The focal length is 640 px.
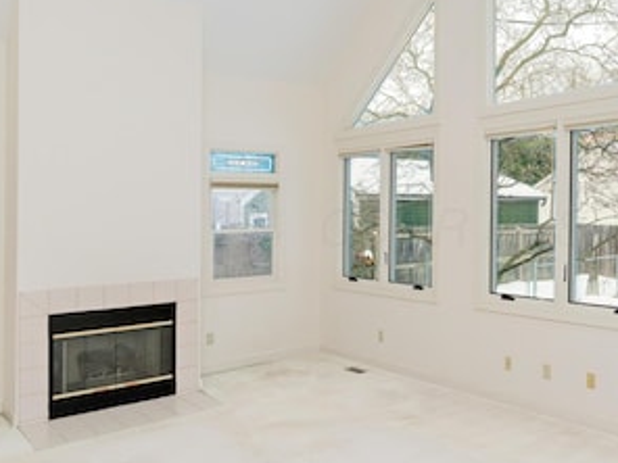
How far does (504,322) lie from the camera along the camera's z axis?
4.88 metres

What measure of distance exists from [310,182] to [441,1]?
2.44 metres

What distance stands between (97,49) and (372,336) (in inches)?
134

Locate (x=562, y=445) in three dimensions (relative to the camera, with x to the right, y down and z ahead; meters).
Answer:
(1.66, 1.41, 3.95)

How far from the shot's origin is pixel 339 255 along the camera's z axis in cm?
688

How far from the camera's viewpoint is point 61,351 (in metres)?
5.36

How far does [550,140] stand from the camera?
459cm

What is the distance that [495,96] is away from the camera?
501 cm

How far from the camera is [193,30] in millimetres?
5640

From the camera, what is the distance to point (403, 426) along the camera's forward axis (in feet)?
15.0

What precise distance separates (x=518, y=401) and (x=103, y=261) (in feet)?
11.1

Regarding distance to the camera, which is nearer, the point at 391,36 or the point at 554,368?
the point at 554,368

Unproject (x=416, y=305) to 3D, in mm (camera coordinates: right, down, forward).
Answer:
(999, 676, 5781)

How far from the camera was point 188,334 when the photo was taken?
19.0ft

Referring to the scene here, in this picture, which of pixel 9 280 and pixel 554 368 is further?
pixel 9 280

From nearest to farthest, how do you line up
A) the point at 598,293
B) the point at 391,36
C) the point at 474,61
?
the point at 598,293 → the point at 474,61 → the point at 391,36

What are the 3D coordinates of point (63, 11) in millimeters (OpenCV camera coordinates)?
(-1707, -1605, 5167)

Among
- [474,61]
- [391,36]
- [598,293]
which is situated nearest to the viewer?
[598,293]

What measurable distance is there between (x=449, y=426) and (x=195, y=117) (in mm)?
3246

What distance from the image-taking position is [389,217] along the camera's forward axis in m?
6.29

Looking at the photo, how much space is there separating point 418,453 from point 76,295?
9.39 ft

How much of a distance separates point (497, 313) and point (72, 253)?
3262 millimetres

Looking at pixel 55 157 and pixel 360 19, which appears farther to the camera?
pixel 360 19
